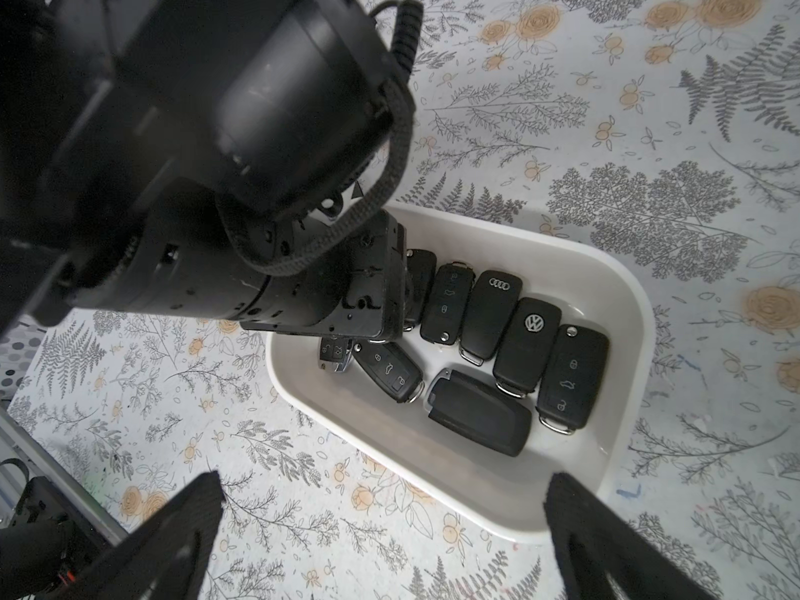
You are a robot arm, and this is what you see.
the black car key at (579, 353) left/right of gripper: right
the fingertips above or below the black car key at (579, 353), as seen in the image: below
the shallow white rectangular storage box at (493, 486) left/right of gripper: right
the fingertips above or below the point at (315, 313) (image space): below
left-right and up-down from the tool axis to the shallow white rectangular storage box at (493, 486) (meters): right 0.074 and down 0.121
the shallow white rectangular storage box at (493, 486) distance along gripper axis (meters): 0.091
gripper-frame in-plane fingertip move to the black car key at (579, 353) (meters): right 0.134 and down 0.045
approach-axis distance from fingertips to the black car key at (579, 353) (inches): 5.1
